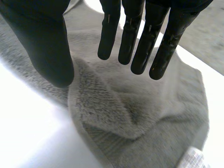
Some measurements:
From the lens, pixel [189, 64] is about 47.9 centimetres away.
The distance between the lens and pixel [209, 47] is 50.9 centimetres.
Pixel [189, 64] and pixel [200, 44] sit about 11.9 centimetres from each other.
Seen from the camera, pixel [202, 66] lies at a depth of 49.8 centimetres.
Relative to the camera, pixel [216, 9] sits at a depth of 46.8 centimetres.
The distance separating pixel [216, 9] and pixel [202, 66] is roughly 19.8 centimetres.
